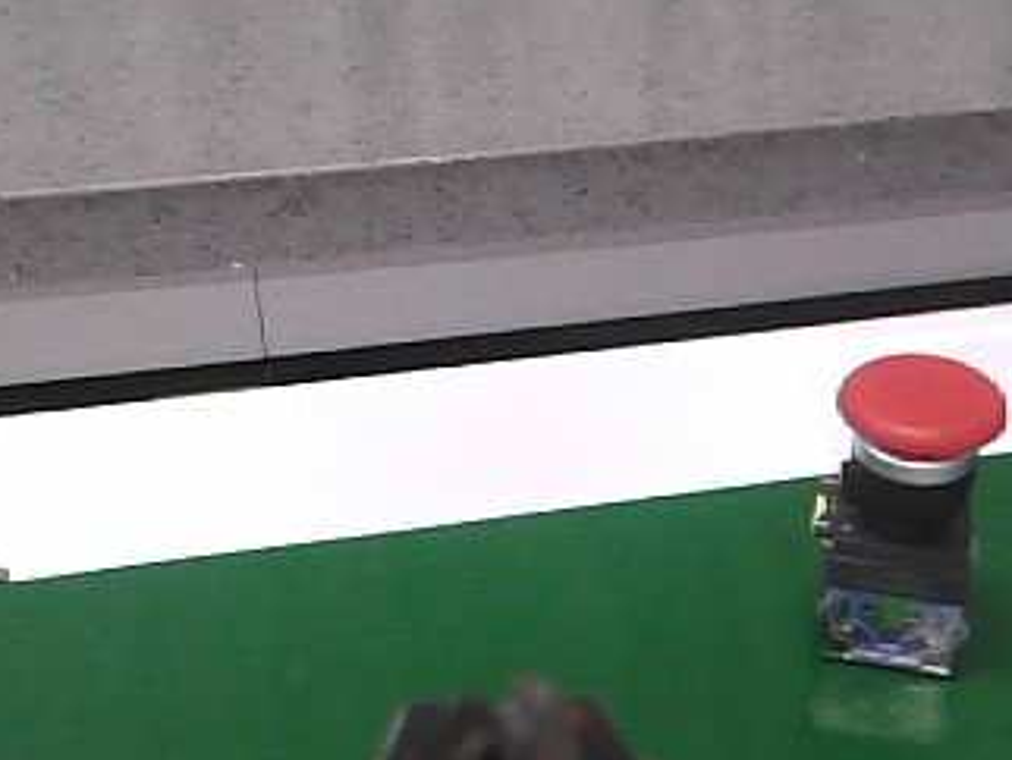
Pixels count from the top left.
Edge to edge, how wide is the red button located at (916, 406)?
1.5in
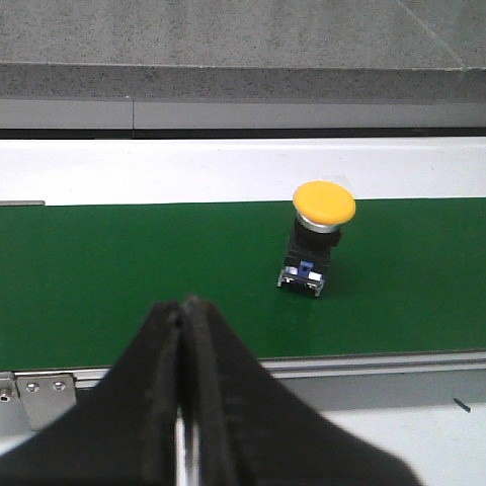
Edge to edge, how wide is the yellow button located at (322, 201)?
1.5in
